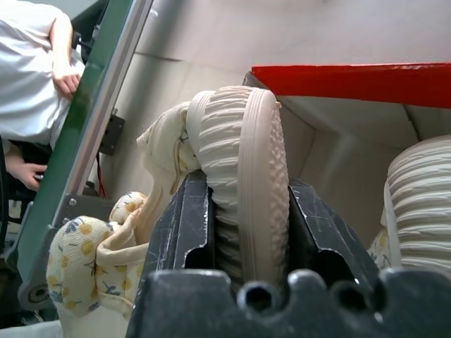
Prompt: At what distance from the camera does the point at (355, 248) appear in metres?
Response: 0.061

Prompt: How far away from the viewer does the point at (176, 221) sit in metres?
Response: 0.064

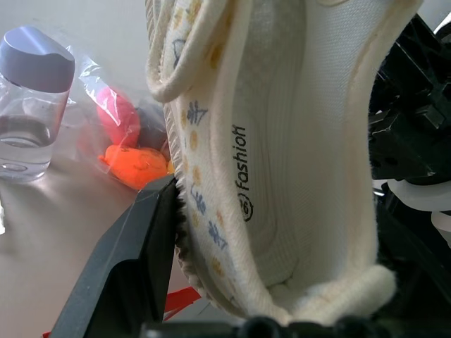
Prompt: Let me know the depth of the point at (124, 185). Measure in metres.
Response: 0.329

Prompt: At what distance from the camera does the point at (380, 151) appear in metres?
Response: 0.120

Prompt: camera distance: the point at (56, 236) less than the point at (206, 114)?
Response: No.

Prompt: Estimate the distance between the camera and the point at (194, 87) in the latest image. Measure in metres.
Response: 0.065

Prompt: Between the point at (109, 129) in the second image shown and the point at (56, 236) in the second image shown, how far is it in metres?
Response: 0.131

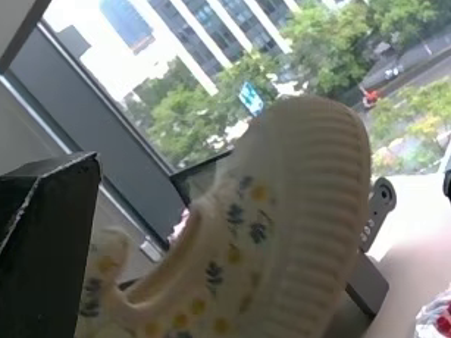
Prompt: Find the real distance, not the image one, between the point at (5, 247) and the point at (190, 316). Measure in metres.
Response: 0.159

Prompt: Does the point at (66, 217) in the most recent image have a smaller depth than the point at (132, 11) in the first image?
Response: Yes.

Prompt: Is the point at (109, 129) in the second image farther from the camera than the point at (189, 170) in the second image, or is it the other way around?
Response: point at (109, 129) in the second image

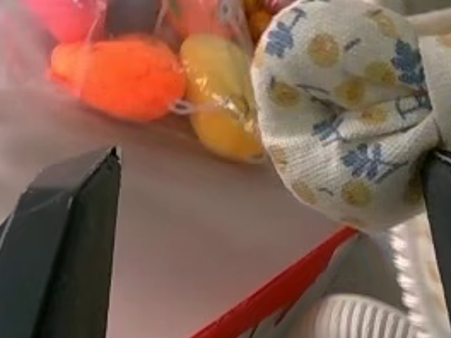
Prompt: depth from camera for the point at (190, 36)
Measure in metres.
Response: 0.422

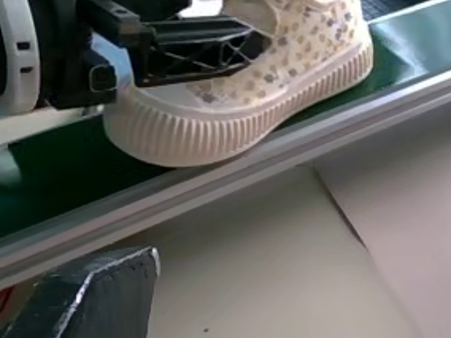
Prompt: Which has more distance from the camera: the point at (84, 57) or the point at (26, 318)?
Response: point at (84, 57)

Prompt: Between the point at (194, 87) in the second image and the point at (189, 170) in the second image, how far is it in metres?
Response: 0.022

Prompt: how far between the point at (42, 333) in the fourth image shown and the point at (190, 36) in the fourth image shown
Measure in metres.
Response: 0.373

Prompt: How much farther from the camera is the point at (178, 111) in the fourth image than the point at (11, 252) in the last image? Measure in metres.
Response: 0.097

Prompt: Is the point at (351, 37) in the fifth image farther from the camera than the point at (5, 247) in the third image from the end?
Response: Yes.

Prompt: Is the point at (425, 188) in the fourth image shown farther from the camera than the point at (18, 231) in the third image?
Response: Yes.

